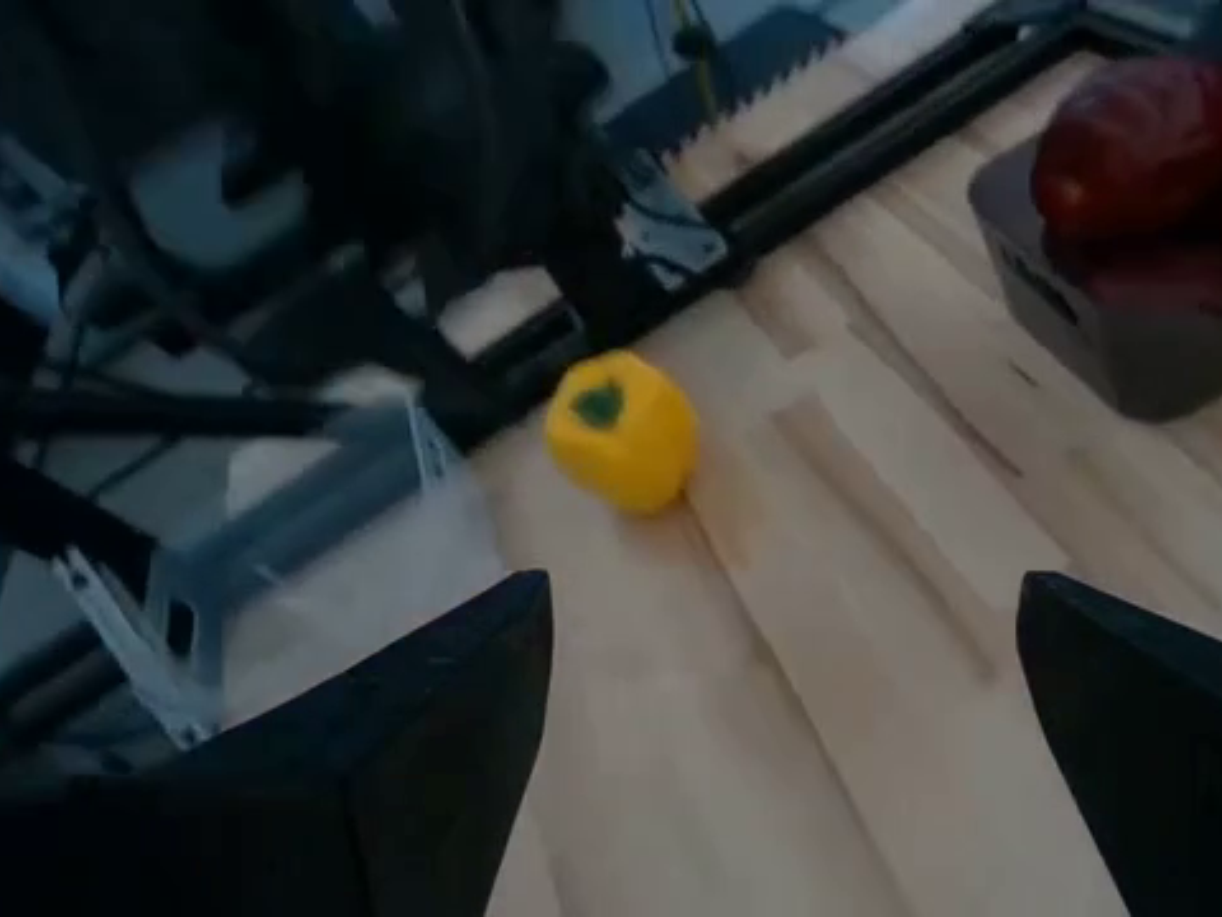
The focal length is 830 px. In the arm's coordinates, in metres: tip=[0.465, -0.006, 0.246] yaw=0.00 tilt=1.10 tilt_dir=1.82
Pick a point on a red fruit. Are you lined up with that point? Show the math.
Red fruit: at (1136, 143)
Spot straight below the gripper: below the image
Error right in the image ≈ 0.106 m
Error up in the image ≈ 0.253 m
Image right, in the arm's axes = (cos(yaw), sin(yaw)) = (cos(0.00), sin(0.00)) = (1.000, 0.000)
Image up, in the arm's axes = (-sin(yaw), cos(yaw)) = (0.000, 1.000)
Move = error right × image right + error up × image up = 0.106 × (1.000, 0.000) + 0.253 × (0.000, 1.000) = (0.106, 0.253) m
Target = tip + move = (0.465, -0.006) + (0.106, 0.253) = (0.571, 0.247) m
Distance to move = √(0.106² + 0.253²) = 0.274 m
Lined up (within 0.02 m)? 0.274 ≥ 0.02, so no
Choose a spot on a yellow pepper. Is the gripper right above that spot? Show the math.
Yellow pepper: at (622, 424)
Spot straight below the gripper: below the image
Error right in the image ≈ -0.151 m
Error up in the image ≈ 0.230 m
Image right, in the arm's axes = (cos(yaw), sin(yaw)) = (cos(0.00), sin(0.00)) = (1.000, 0.000)
Image up, in the arm's axes = (-sin(yaw), cos(yaw)) = (0.000, 1.000)
Move = error right × image right + error up × image up = -0.151 × (1.000, 0.000) + 0.230 × (0.000, 1.000) = (-0.151, 0.230) m
Target = tip + move = (0.465, -0.006) + (-0.151, 0.230) = (0.314, 0.224) m
Distance to move = √((-0.151)² + 0.230²) = 0.275 m
Lined up (within 0.02 m)? 0.275 ≥ 0.02, so no
